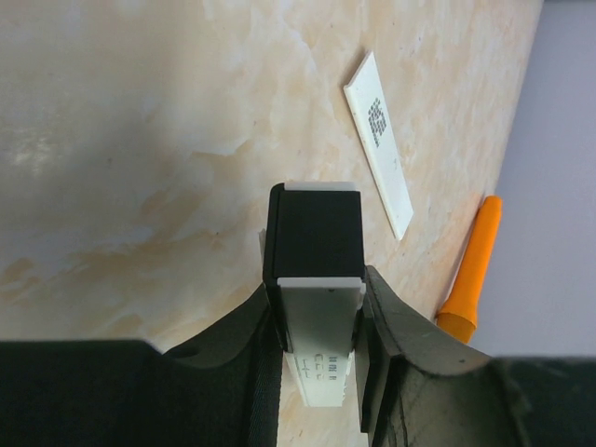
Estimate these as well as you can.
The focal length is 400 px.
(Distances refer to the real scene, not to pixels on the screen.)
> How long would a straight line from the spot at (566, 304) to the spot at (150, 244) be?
~0.745 m
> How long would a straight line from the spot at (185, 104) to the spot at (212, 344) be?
~0.076 m
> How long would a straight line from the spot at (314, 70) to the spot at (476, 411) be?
~0.153 m
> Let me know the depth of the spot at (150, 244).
~0.126 m
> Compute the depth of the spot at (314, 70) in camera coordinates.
~0.171 m
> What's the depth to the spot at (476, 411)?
~0.047 m
